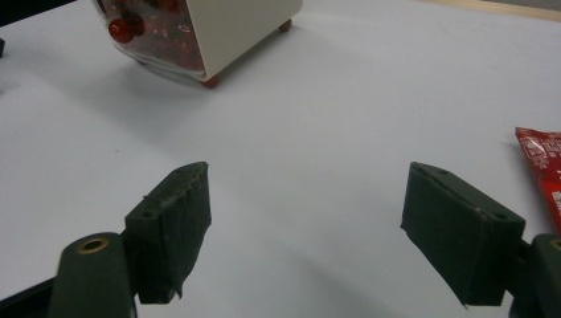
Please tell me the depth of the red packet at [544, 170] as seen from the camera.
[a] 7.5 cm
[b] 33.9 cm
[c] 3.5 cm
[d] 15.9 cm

d

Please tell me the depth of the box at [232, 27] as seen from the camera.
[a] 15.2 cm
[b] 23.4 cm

b

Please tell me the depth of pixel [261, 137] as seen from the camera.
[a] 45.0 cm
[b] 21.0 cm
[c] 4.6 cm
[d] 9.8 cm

b

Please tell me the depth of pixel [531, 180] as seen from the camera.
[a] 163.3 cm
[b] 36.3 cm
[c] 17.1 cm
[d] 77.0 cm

c

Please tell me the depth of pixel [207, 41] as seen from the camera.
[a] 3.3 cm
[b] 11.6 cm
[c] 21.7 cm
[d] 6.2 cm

c

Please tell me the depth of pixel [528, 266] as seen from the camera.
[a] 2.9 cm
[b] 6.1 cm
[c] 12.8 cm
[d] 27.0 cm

b

